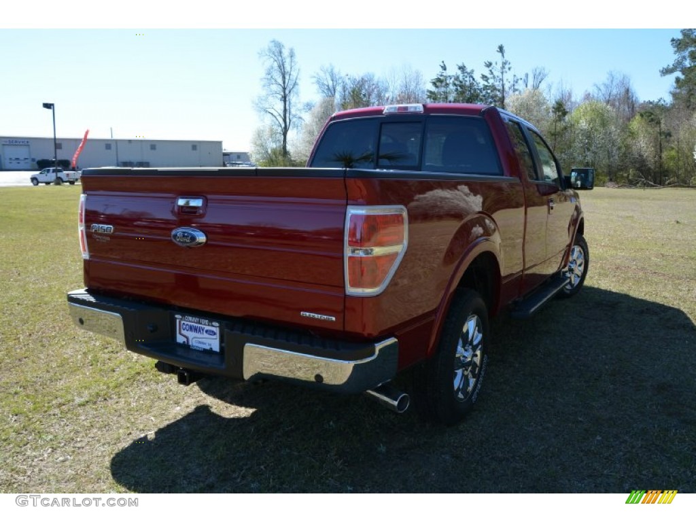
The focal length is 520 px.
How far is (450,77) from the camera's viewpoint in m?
46.2

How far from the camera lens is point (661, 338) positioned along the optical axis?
5.12 m

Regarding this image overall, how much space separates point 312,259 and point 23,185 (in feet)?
138

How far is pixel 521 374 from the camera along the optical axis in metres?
4.23

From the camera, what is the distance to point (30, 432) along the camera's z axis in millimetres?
3264

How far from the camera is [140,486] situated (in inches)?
108

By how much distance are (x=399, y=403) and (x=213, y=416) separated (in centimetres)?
148

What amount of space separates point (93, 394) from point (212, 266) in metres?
1.77

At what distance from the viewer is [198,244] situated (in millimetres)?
2816

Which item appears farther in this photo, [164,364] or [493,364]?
[493,364]

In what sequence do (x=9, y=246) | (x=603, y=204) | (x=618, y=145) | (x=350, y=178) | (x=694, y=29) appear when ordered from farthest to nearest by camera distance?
(x=618, y=145)
(x=694, y=29)
(x=603, y=204)
(x=9, y=246)
(x=350, y=178)

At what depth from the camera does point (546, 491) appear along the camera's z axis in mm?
2738

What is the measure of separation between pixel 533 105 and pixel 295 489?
174 ft

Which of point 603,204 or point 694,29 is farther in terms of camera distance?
point 694,29

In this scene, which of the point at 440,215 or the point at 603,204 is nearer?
the point at 440,215

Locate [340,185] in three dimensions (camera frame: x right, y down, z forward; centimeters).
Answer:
(-3, -35, 237)

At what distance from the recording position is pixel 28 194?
25.9 meters

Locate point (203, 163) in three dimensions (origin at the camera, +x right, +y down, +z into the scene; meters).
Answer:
(-19.62, -13.25, 70.56)

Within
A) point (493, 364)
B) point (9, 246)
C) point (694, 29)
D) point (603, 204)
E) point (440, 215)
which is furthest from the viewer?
point (694, 29)

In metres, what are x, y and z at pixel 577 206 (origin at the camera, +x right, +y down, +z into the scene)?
(2.80, -0.67, 6.34)

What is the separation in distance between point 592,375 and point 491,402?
1.05m

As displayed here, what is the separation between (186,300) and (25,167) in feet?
270

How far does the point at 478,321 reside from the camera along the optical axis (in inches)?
138
